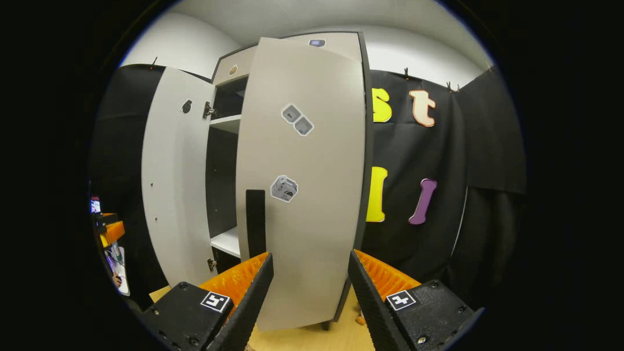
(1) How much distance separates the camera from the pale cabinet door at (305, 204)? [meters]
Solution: 0.342
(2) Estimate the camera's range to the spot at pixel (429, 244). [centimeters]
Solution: 81.6
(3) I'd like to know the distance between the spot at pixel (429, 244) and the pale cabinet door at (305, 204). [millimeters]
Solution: 985
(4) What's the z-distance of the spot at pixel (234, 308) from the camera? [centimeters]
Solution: 5.8
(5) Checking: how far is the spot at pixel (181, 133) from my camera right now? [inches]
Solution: 16.0
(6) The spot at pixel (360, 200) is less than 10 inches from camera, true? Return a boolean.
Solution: false
